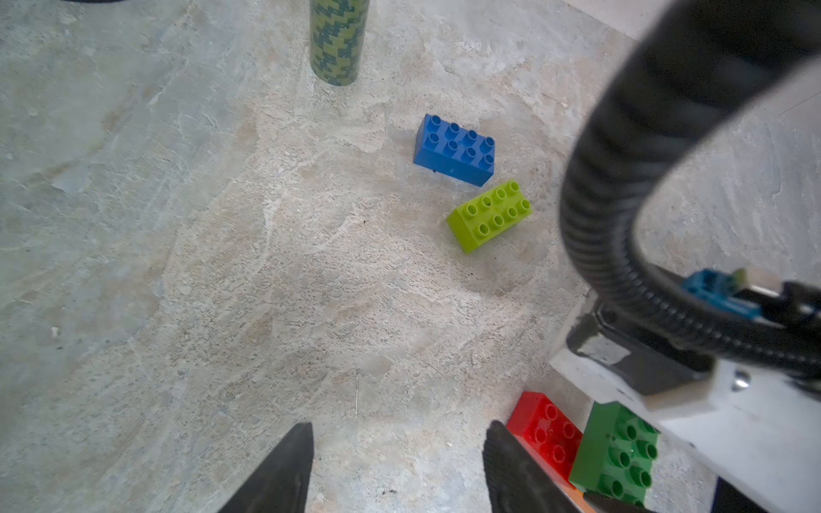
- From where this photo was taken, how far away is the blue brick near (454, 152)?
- 8.6 in
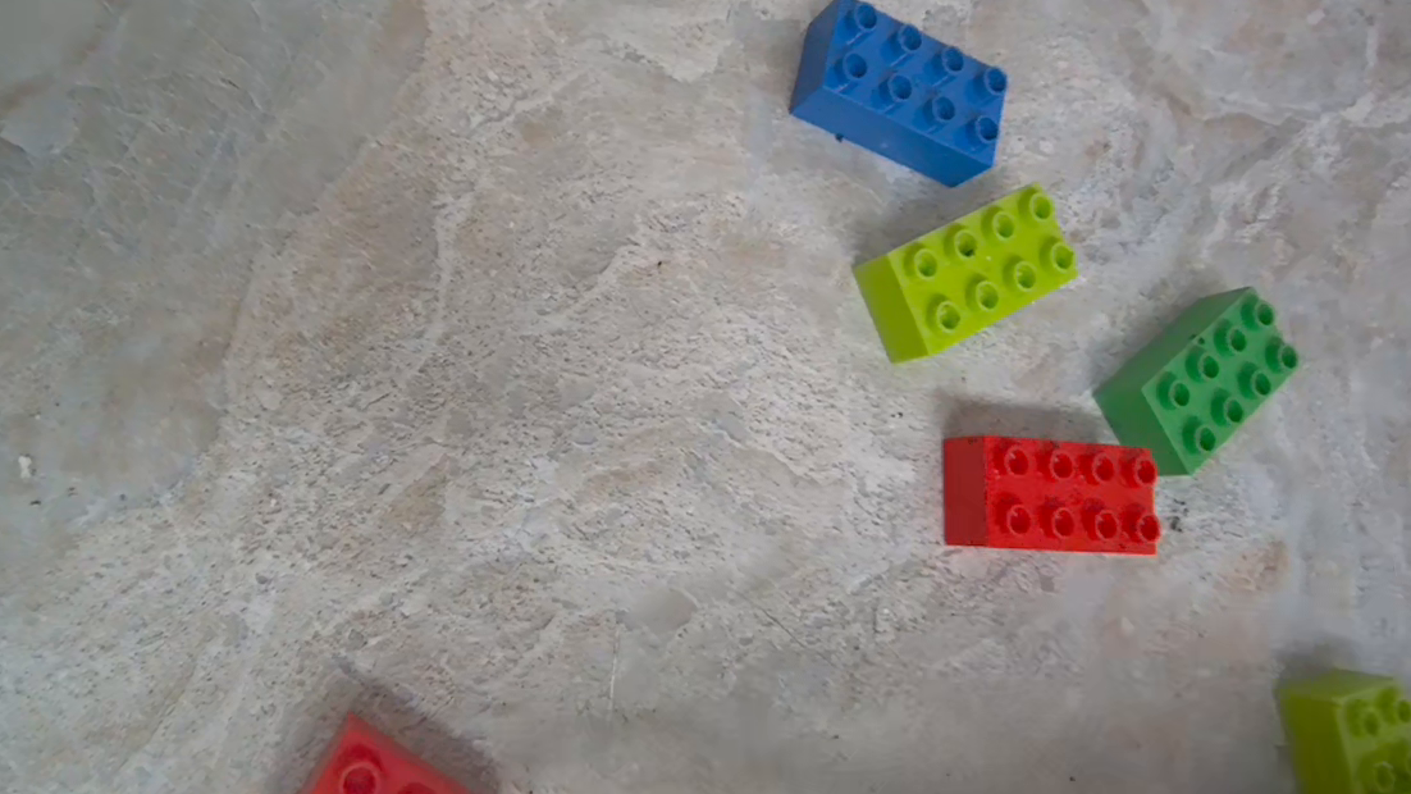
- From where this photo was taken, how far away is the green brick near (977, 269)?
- 10.2 in
